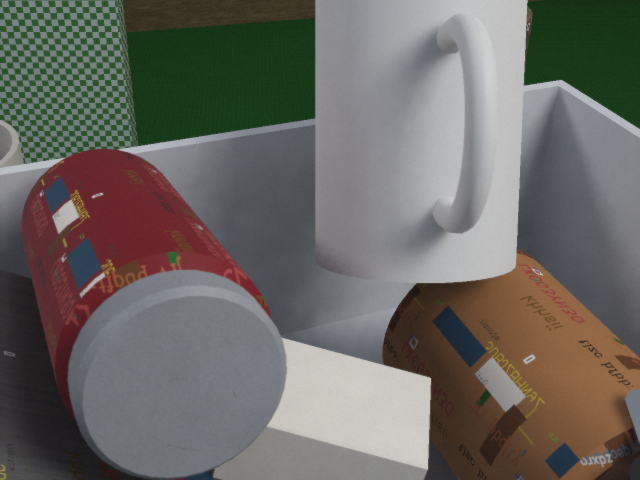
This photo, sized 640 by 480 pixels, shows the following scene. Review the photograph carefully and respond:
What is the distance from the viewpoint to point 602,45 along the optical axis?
3.47 meters

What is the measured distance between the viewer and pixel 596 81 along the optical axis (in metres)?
3.16

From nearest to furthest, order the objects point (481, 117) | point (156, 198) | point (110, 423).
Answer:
point (110, 423), point (481, 117), point (156, 198)

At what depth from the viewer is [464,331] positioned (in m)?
0.33

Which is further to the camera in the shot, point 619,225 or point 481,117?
point 619,225

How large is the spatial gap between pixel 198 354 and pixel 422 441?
0.09 metres

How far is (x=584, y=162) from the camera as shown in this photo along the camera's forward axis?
41.9 centimetres

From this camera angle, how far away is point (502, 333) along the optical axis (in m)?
0.32

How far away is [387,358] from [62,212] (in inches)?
6.13

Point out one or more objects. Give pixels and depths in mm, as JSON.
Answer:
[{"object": "jar", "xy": [148, 319], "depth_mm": 212}, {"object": "box", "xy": [340, 423], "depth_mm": 266}]

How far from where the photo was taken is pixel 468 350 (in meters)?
0.33

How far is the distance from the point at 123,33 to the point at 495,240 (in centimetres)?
172.8

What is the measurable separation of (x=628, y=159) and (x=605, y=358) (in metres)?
0.12

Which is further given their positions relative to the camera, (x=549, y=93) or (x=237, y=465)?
(x=549, y=93)

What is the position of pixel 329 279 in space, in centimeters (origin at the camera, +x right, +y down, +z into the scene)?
(0.5, 2.0, 43.5)

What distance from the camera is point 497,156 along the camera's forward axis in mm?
300

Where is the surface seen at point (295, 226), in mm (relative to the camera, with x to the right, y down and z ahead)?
(-12, -6, 409)

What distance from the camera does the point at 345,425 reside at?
0.27 m
